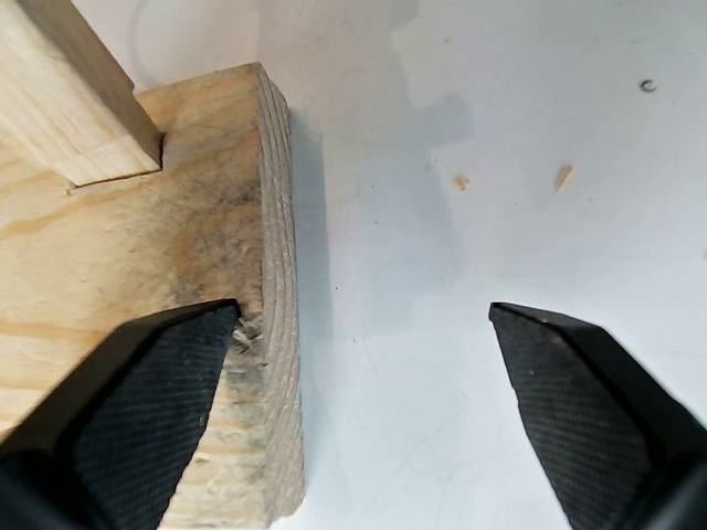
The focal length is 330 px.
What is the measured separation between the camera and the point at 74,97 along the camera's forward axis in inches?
3.23

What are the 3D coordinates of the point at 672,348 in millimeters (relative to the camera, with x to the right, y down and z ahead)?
(100, 19, 107)

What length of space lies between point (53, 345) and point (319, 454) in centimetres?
9.5

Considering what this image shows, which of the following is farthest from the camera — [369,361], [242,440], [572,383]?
[369,361]

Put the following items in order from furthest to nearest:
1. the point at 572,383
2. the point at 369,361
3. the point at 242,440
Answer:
the point at 369,361 → the point at 242,440 → the point at 572,383

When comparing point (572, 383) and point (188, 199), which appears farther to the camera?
point (188, 199)

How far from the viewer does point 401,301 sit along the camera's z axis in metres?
0.126

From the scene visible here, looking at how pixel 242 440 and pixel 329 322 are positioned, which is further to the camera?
pixel 329 322

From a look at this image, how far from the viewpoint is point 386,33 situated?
146 mm

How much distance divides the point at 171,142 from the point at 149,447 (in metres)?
0.092

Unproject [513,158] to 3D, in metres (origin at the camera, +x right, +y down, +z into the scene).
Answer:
(0.057, -0.049, 0.126)

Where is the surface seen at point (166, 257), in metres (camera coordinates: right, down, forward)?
(-0.060, -0.010, 0.103)

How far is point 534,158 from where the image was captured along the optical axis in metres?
0.125

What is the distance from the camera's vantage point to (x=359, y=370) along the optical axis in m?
0.125

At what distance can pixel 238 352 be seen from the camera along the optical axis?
96 mm

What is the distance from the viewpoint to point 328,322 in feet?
0.425

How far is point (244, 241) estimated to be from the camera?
99 millimetres

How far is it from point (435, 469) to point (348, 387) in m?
0.041

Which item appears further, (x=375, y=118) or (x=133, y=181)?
(x=375, y=118)

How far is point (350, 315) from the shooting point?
128 mm

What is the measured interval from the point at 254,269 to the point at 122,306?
0.144 feet

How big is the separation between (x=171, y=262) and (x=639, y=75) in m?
0.177

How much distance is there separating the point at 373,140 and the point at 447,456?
0.406 feet
